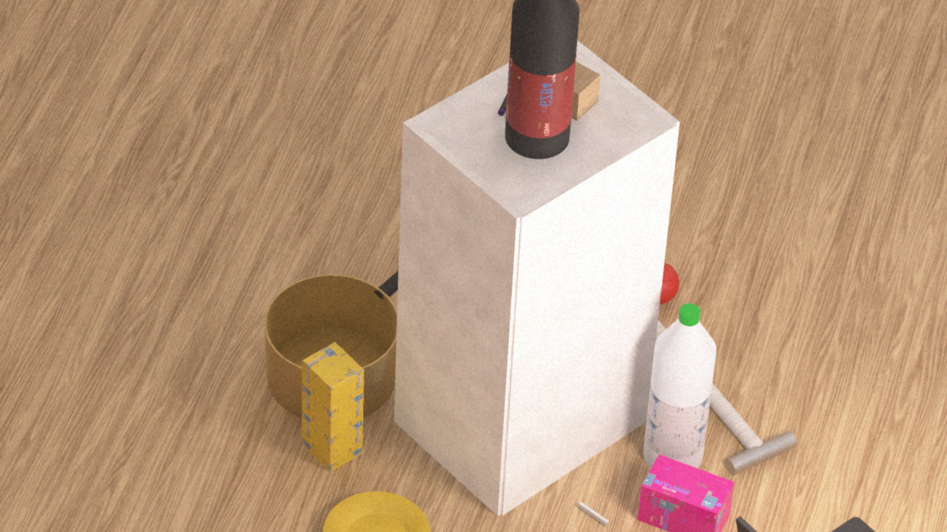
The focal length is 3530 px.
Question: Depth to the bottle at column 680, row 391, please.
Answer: 5.04 metres, roughly.

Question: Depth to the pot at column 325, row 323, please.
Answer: 5.34 metres, roughly.

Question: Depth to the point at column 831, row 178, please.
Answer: 5.62 metres, roughly.

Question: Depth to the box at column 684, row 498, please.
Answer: 5.05 metres, roughly.

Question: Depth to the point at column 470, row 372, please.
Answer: 4.97 metres, roughly.

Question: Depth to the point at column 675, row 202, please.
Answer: 5.57 metres, roughly.

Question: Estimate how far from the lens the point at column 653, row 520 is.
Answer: Depth: 5.10 metres.

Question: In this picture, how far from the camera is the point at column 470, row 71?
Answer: Looks like 5.76 metres.

